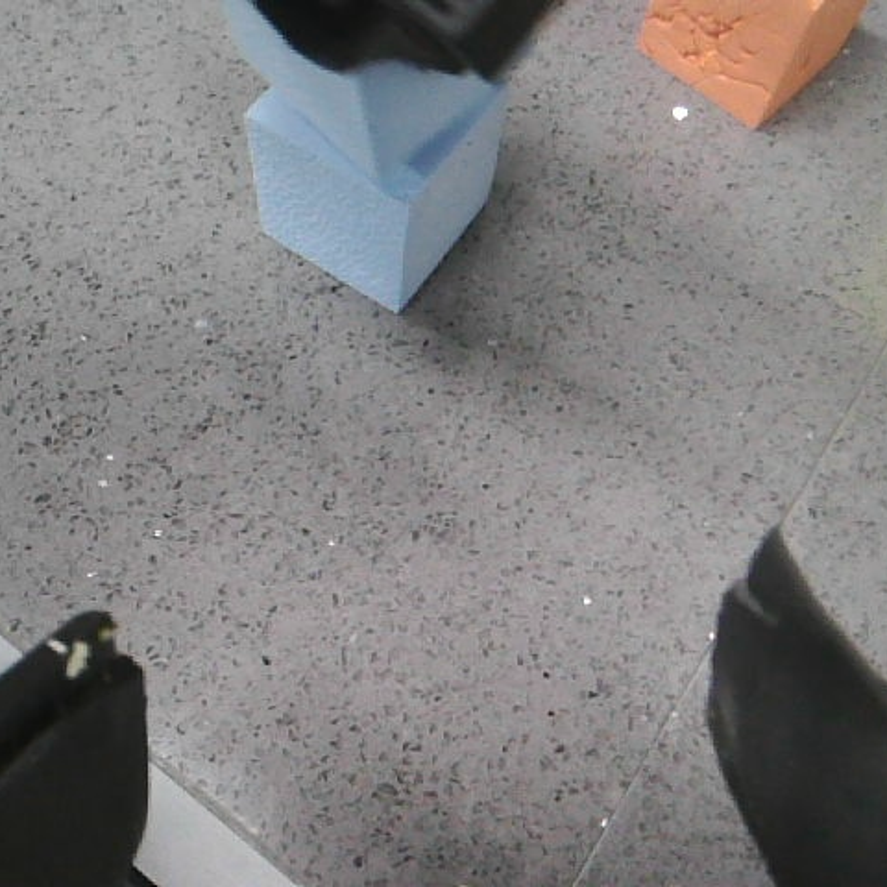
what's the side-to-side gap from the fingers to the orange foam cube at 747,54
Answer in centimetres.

Right 12 centimetres

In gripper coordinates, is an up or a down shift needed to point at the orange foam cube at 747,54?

Up

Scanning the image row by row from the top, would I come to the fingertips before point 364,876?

Yes

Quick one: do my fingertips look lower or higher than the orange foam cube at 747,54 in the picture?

Lower

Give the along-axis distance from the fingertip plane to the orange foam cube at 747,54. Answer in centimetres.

26 centimetres

